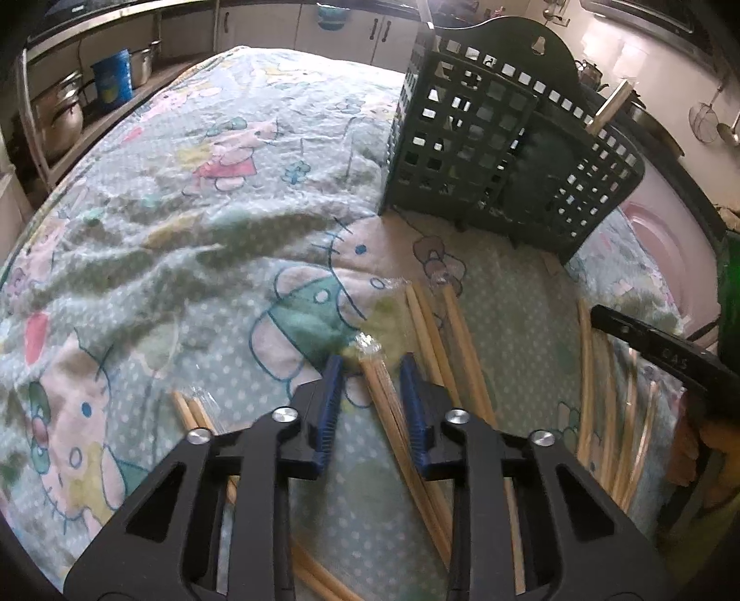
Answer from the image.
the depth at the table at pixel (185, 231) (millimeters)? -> Around 131 millimeters
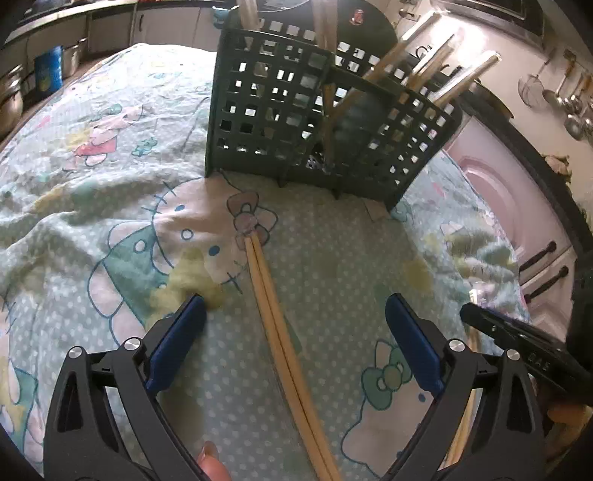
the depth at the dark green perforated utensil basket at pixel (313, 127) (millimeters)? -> Around 143 millimeters
